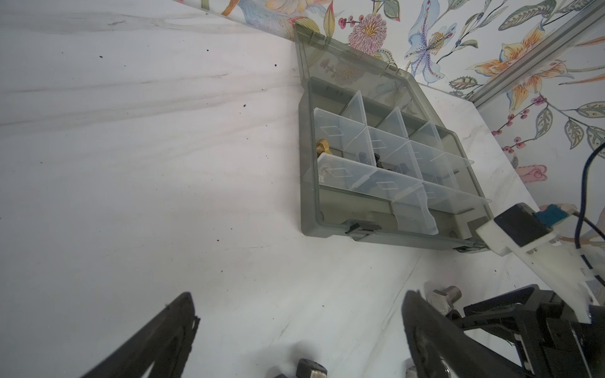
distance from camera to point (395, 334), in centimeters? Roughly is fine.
It's 22 cm away.
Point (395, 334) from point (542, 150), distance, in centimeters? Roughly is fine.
~66 cm
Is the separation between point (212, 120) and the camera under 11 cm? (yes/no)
no
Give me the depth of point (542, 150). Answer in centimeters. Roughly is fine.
About 55 cm.
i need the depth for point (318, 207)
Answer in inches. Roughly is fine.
The camera is 8 in from point (318, 207).
